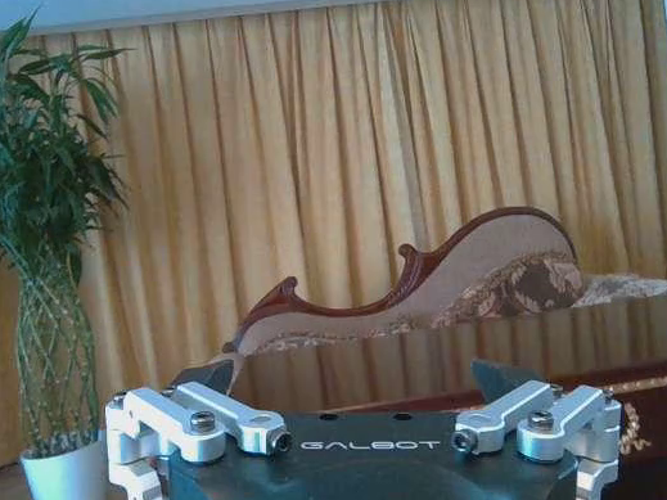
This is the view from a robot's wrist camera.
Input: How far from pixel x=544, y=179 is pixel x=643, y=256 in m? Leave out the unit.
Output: 0.79
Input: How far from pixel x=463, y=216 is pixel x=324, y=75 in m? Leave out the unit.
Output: 1.14
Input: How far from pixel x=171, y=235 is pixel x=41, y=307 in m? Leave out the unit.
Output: 0.85
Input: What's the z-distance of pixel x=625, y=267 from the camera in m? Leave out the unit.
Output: 2.84
